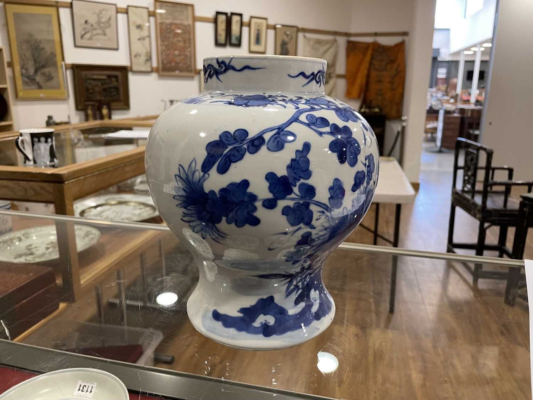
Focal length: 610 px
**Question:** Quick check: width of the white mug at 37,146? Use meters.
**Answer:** About 0.10 m

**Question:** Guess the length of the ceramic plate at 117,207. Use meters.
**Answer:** About 0.28 m

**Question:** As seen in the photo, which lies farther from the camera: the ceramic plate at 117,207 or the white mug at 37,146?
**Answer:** The ceramic plate

